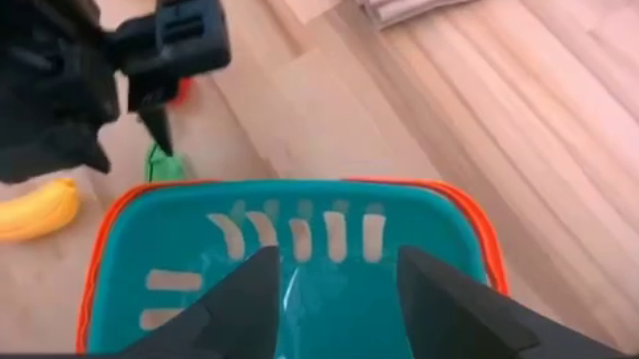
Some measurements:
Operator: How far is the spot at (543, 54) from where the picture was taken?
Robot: 0.350 metres
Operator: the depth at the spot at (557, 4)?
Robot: 0.361 metres
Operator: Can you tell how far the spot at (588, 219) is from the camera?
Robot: 0.311 metres
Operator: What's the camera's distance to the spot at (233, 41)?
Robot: 0.386 metres
